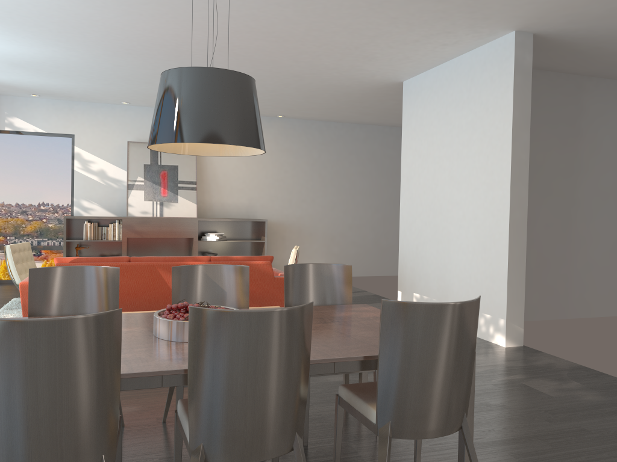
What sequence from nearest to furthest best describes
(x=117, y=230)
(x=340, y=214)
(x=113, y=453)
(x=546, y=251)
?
1. (x=113, y=453)
2. (x=546, y=251)
3. (x=117, y=230)
4. (x=340, y=214)

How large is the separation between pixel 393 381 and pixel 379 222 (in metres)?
9.13

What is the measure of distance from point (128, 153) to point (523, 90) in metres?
6.69

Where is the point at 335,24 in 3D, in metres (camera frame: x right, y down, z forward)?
(0.27, -1.97, 5.21)

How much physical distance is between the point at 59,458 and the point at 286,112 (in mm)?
8591

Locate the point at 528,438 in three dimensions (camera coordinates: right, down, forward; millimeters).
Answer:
(1300, 1256, 3154)

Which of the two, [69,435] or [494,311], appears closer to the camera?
[69,435]

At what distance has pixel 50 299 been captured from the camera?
3.04 metres

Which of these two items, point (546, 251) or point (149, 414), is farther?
point (546, 251)

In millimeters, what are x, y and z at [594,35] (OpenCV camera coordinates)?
(2871, -1916, 5365)

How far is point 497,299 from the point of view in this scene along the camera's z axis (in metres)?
5.46

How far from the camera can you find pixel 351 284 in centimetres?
356

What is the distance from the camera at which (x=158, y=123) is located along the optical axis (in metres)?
2.41

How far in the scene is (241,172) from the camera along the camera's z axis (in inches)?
402

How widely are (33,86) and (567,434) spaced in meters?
8.36

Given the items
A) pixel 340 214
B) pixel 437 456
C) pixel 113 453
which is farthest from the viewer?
pixel 340 214

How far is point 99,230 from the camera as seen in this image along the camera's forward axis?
8925 millimetres

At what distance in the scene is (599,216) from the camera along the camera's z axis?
704 cm

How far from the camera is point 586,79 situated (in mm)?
6893

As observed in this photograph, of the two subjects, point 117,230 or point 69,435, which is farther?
point 117,230

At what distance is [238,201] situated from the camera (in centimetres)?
1022

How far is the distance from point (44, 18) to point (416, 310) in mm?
4916

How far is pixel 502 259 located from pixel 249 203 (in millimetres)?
5841
